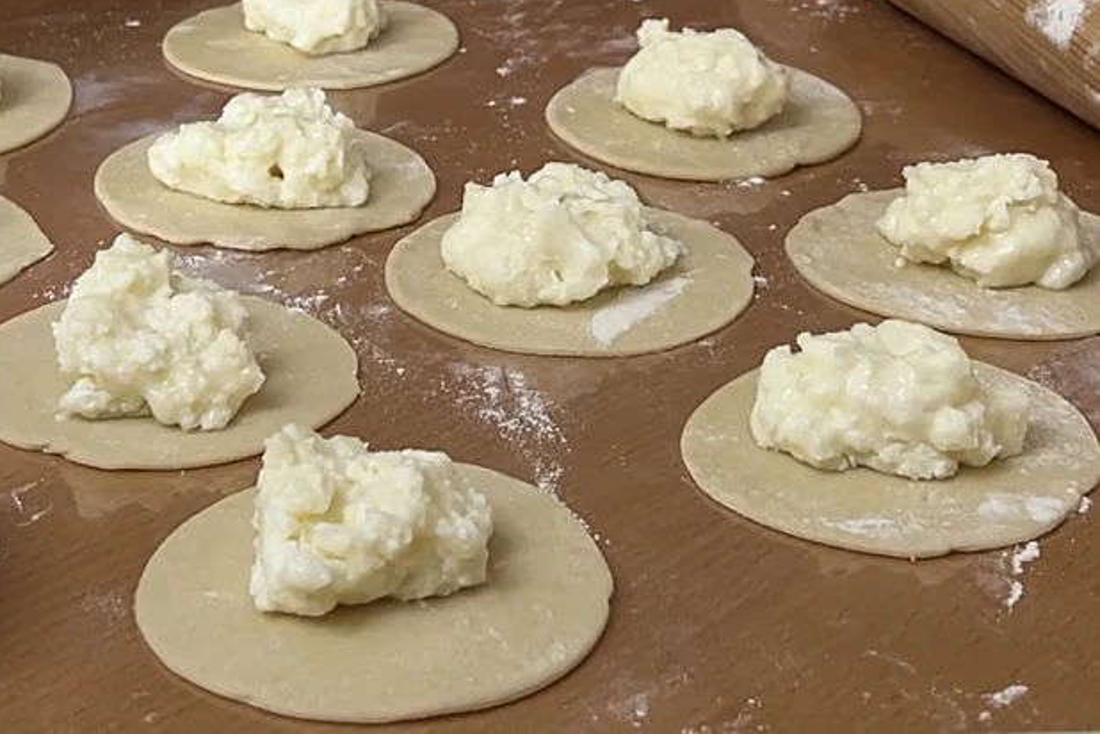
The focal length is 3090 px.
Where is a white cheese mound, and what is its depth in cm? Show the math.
Pixel: (883, 405)
Edge pixels: (759, 391), (1026, 415)
Apparent size = sqrt((1026 - 759)**2 + (415 - 391)**2) = 268 px
Actual size ~ 6.9 cm
Distance from the camera = focal length * actual size / apparent size = 3090 * 6.9 / 268 = 79.6 cm
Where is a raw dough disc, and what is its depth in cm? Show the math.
Pixel: (385, 633)
Edge pixels: (143, 633), (606, 608)
Apparent size = sqrt((606 - 143)**2 + (633 - 608)**2) = 464 px
Actual size ~ 11.1 cm
Distance from the camera = focal length * actual size / apparent size = 3090 * 11.1 / 464 = 73.9 cm
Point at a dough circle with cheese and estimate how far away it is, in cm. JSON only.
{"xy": [38, 383], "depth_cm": 83.3}
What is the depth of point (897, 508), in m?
0.78
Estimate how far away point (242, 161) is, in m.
0.92
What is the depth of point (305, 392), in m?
0.83
